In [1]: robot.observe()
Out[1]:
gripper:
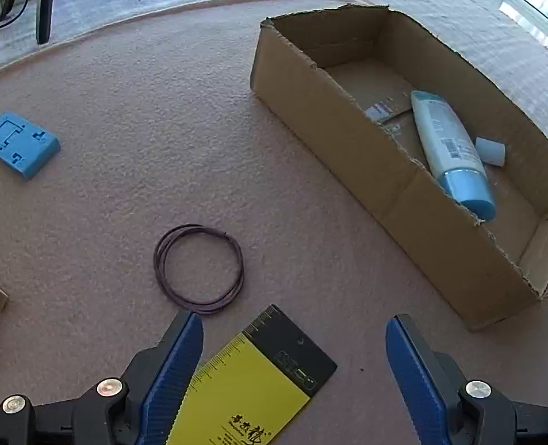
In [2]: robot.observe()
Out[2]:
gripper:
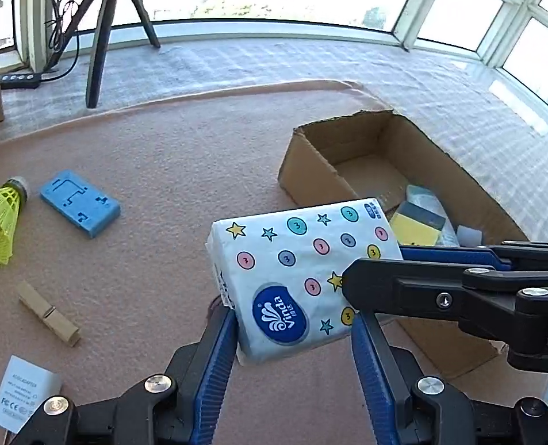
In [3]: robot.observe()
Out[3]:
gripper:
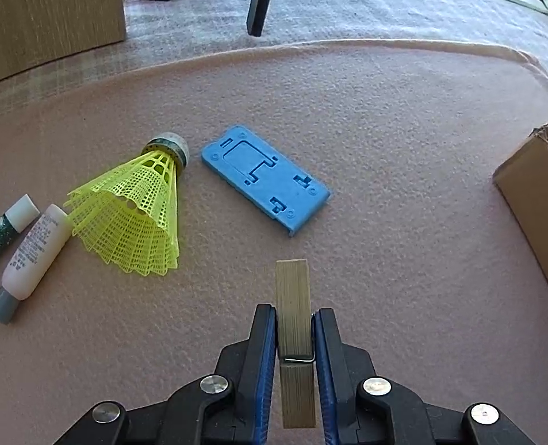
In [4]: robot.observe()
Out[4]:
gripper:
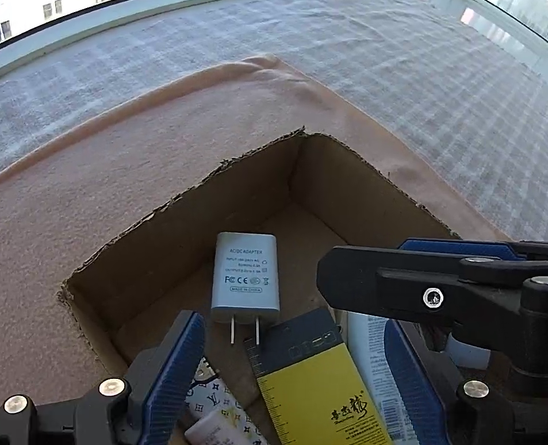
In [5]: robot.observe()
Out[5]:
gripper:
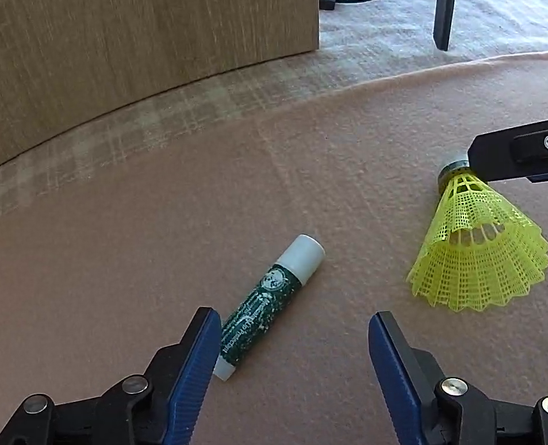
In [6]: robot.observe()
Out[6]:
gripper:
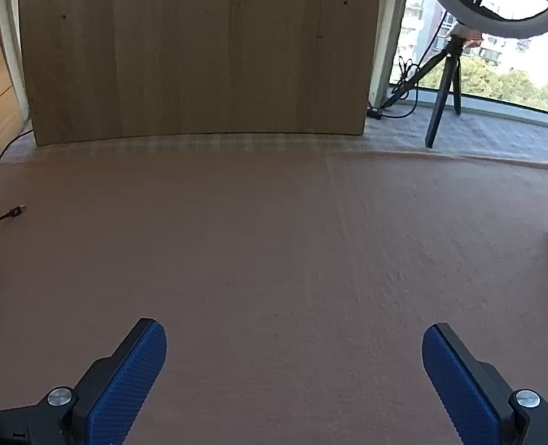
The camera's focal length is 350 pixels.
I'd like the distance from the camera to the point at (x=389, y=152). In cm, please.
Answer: Around 50.4 centimeters
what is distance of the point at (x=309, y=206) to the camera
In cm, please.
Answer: Around 41.7 centimeters
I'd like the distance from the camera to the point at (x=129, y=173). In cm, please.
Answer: Around 45.1 centimeters
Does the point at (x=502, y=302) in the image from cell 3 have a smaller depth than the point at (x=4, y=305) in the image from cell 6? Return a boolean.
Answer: True
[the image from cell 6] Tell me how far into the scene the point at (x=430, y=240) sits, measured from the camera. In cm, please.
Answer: Around 38.4 centimeters
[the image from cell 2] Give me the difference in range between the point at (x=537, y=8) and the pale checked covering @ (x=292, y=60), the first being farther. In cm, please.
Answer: Around 41.4 centimeters
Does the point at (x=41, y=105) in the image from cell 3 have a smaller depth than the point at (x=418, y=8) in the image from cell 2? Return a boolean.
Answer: True
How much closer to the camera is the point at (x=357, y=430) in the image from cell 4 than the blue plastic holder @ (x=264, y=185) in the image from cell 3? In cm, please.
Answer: 6.3 centimeters
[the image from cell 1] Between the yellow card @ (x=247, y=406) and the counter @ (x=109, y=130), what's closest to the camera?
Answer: The yellow card
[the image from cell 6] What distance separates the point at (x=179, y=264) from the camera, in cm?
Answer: Around 34.8 centimeters
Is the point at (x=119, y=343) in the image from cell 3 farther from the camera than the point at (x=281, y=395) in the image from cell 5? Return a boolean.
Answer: True
